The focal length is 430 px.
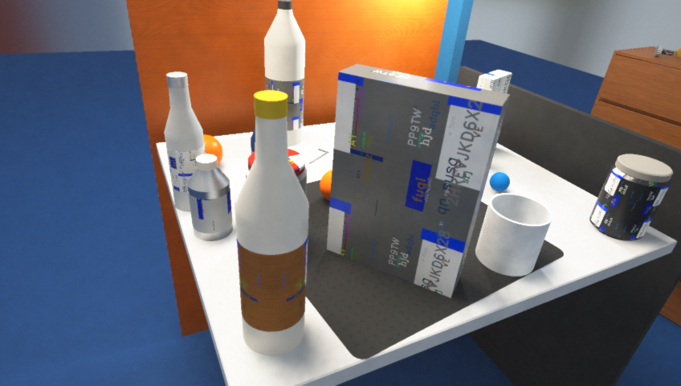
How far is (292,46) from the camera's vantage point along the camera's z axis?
35.43 inches

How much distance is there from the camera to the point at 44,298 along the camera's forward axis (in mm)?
1469

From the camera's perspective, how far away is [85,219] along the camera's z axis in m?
1.872

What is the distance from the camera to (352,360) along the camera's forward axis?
1.665ft

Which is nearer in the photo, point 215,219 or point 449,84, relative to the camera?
point 449,84

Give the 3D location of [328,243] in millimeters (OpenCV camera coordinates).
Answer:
(-20, 79, 676)

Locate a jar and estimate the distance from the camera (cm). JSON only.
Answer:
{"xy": [630, 197], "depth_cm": 72.5}

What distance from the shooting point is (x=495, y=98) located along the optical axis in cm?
48.7

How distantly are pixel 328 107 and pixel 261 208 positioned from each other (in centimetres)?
83.6

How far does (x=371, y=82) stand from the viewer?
527 millimetres

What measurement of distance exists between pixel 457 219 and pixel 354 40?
74.5 centimetres

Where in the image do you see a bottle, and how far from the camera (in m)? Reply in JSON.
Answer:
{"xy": [271, 236], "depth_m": 0.419}

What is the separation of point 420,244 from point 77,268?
4.935 ft

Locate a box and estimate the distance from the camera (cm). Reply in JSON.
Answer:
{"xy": [409, 172], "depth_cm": 55.4}

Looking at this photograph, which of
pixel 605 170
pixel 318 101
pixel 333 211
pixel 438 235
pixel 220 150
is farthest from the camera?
pixel 318 101

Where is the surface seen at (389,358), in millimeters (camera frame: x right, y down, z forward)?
(60, 204, 531)

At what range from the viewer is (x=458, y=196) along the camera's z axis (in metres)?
0.536

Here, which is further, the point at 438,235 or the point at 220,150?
the point at 220,150

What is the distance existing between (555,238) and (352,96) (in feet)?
1.532

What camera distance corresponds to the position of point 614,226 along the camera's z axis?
757 millimetres
